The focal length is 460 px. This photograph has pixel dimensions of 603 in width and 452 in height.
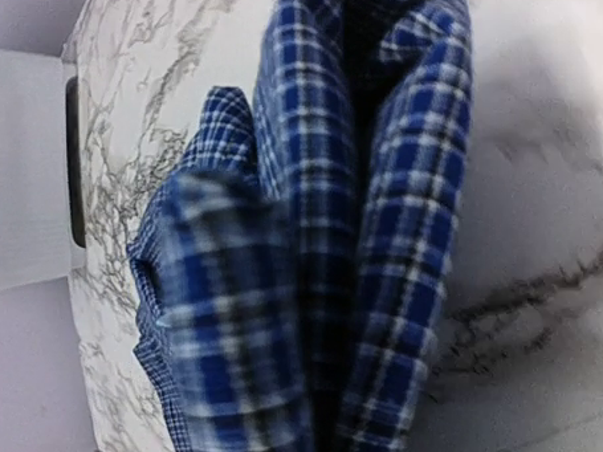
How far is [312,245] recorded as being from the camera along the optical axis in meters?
0.068

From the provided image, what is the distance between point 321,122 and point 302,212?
0.58 inches

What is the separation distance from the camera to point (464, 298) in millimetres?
146

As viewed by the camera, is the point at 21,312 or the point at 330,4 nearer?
the point at 330,4

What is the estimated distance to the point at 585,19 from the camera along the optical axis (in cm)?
10.5

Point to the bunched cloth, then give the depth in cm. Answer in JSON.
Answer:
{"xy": [325, 314], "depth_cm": 6.7}

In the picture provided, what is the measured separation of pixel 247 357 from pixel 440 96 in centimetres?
4.9

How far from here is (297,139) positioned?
0.071 metres

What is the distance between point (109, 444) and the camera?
0.602 metres

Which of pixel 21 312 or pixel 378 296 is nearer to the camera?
pixel 378 296

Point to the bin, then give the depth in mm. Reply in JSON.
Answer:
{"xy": [7, 180], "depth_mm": 475}

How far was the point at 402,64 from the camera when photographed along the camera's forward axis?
0.079 meters

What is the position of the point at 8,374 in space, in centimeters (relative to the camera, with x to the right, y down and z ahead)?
(-50.2, 25.5, 64.6)

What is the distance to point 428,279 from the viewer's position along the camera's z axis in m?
0.064

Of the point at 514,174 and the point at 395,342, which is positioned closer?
the point at 395,342

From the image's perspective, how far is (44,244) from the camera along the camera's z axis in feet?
1.673

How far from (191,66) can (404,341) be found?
267mm

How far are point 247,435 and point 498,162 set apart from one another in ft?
0.380

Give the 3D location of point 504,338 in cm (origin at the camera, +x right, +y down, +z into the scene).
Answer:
(6.6, 3.6, 13.5)
